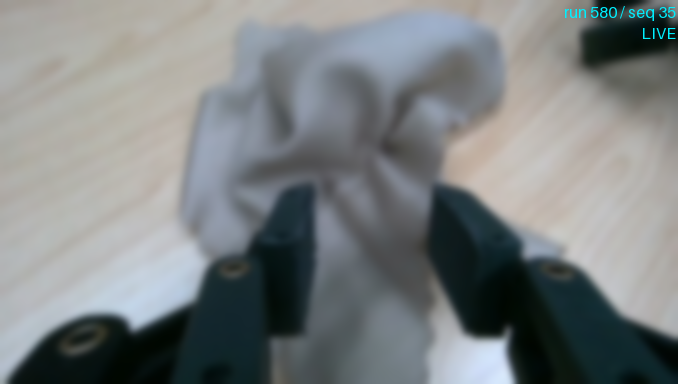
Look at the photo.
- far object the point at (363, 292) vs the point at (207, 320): The point at (363, 292)
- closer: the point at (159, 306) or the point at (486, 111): The point at (159, 306)
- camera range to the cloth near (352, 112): 12.4 centimeters
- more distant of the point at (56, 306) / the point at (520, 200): The point at (520, 200)
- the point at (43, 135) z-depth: 15.0 centimeters
